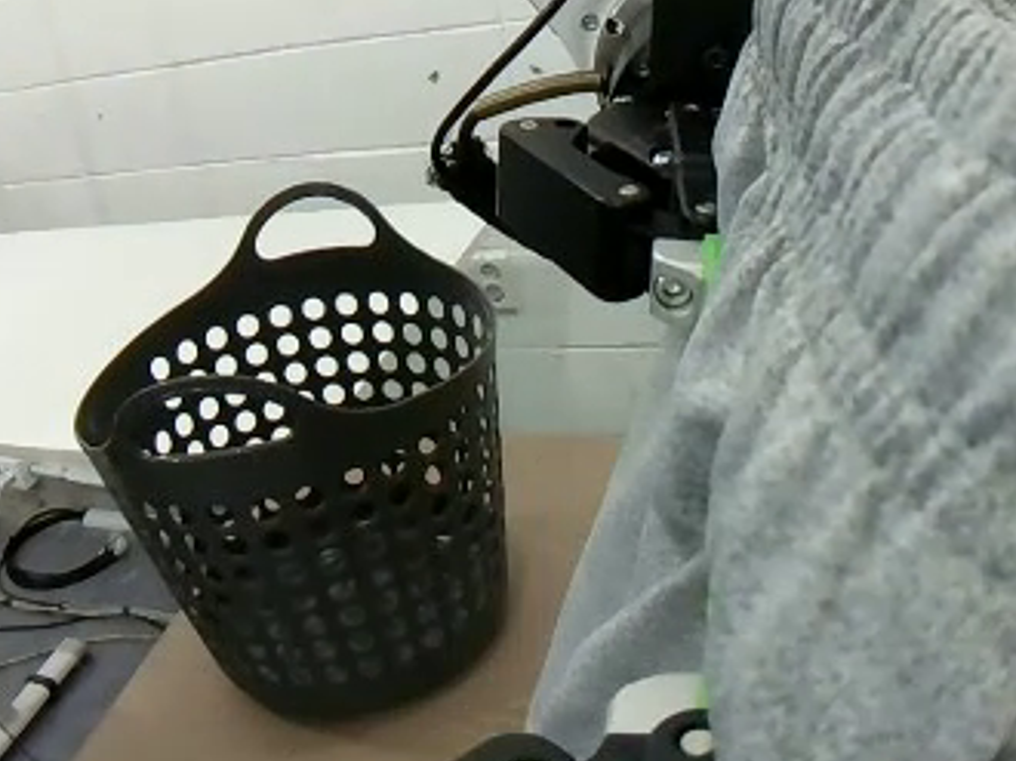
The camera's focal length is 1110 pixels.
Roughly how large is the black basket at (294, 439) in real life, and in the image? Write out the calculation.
Real size ≈ 23.9 cm
Edge pixels: (192, 614), (491, 308)
Apparent size = sqrt((491 - 192)^2 + (614 - 308)^2) = 428 px
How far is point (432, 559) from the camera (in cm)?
57.6
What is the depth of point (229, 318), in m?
0.703
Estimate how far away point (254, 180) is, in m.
1.914
